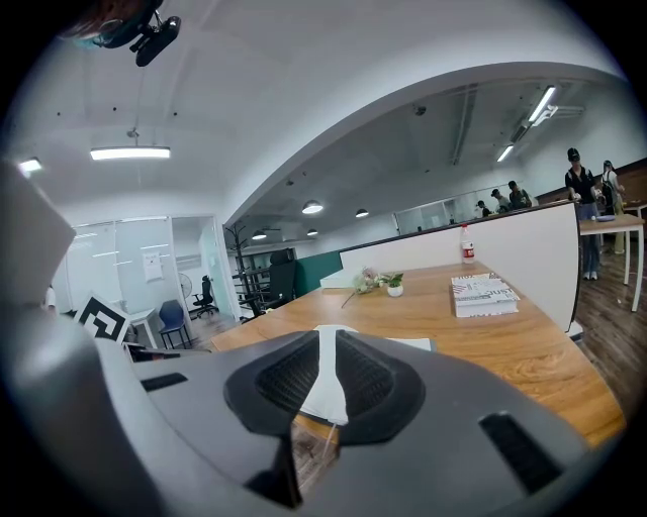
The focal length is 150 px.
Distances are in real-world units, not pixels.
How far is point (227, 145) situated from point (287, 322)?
3.528m

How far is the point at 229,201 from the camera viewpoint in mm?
2658

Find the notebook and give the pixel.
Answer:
(409, 344)

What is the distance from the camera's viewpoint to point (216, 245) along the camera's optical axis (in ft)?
9.145

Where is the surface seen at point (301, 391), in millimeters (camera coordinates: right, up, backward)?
(-16, -87, -80)

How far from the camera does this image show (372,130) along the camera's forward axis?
101.45 inches

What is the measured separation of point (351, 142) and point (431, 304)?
3631mm

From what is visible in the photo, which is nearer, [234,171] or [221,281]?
[234,171]

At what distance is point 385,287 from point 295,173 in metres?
3.788

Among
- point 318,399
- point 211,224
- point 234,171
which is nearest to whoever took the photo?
point 318,399

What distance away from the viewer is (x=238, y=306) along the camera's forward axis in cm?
289.6

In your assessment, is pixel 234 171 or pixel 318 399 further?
pixel 234 171

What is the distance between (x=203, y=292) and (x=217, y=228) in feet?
7.318

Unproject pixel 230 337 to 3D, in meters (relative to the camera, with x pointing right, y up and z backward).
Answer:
(-0.354, -0.296, -0.472)

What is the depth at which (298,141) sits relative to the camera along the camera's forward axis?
1.434 m

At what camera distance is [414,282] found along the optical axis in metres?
0.670

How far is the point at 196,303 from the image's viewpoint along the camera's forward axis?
11.382ft

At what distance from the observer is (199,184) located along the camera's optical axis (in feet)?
7.989
